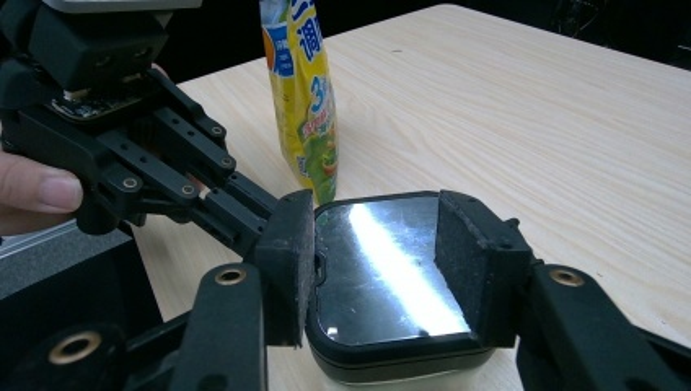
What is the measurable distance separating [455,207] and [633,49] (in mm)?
1915

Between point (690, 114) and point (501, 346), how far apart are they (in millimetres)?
431

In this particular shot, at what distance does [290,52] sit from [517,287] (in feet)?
0.59

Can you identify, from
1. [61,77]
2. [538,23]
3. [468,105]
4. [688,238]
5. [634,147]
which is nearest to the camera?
[61,77]

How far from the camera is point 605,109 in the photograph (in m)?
0.37

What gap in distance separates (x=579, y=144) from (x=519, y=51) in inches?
8.31

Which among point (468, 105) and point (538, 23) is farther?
point (538, 23)

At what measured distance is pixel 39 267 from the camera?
0.99 metres

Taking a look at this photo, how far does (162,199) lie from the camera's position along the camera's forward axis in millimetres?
159

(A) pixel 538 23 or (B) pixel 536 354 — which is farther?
(A) pixel 538 23

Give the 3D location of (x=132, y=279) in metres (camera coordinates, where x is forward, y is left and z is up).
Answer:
(0.330, 0.199, -0.079)

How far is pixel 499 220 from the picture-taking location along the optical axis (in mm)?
83

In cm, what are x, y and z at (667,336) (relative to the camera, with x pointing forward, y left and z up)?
(19.8, -18.1, -7.9)

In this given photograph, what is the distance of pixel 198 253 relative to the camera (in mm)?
254

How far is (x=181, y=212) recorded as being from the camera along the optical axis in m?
0.16

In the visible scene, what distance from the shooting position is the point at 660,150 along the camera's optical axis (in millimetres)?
314

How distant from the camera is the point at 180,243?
261mm

